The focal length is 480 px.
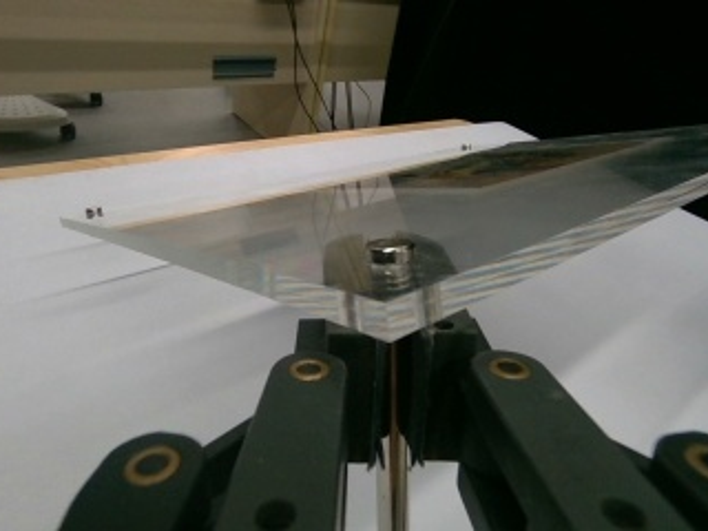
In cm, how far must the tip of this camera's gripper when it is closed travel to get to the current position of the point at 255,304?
18.0

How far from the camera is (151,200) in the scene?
35.0 centimetres

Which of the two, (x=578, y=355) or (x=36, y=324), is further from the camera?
(x=578, y=355)

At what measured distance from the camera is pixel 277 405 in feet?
0.211

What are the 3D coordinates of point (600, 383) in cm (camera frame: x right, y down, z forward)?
(14.3, 6.9, 28.3)

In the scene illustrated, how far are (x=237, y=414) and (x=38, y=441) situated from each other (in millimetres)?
82

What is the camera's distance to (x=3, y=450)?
18.5 centimetres

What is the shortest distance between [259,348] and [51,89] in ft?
4.218

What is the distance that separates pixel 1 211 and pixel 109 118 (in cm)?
174.2

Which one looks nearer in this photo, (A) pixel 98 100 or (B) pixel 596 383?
(B) pixel 596 383

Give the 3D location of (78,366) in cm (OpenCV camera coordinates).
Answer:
(-13.2, 4.8, 22.4)

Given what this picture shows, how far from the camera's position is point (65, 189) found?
34.0cm

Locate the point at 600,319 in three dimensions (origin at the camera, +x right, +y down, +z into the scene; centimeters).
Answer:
(16.8, 3.7, 33.4)

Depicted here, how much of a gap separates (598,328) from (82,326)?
315 millimetres

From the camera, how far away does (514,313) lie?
32.3 centimetres

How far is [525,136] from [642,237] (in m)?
0.243

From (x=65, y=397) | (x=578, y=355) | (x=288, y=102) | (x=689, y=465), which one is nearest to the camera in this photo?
(x=689, y=465)

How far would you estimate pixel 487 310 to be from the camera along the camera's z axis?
0.320 meters

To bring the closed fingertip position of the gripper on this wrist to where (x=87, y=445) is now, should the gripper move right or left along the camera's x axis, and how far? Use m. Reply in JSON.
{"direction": "left", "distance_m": 0.115}

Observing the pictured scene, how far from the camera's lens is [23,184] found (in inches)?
13.22

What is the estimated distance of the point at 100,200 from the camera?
338mm

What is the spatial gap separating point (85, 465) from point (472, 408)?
0.181 metres

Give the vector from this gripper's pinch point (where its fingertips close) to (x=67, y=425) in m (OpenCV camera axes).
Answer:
(-0.127, 0.061, 0.085)

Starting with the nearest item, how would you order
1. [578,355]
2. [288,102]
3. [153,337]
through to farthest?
[153,337] < [578,355] < [288,102]

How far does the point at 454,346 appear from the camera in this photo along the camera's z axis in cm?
8.0

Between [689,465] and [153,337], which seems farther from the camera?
[153,337]

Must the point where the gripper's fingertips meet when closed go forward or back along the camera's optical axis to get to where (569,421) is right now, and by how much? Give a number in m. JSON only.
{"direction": "back", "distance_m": 0.053}
